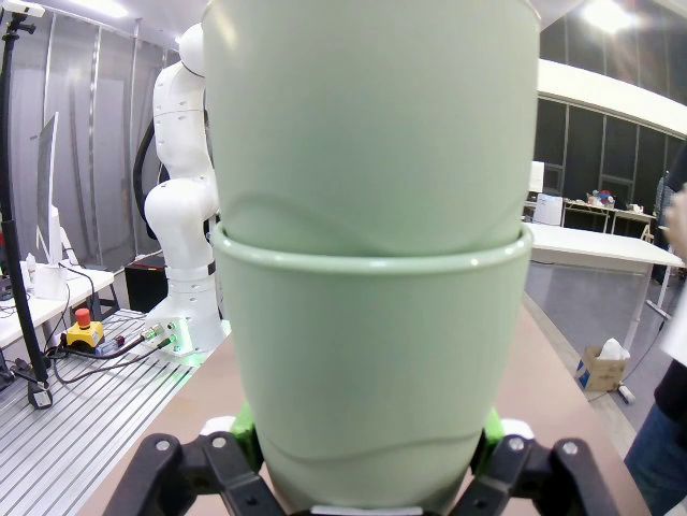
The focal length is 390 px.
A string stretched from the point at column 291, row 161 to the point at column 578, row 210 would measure 21.9 feet.
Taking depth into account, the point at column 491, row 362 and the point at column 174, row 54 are 17.5 feet apart.
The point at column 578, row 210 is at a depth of 17.9 feet.
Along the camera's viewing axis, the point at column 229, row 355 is 2.0 feet out.
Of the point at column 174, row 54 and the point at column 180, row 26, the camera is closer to the point at column 180, row 26.
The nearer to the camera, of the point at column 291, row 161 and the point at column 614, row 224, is the point at column 291, row 161.
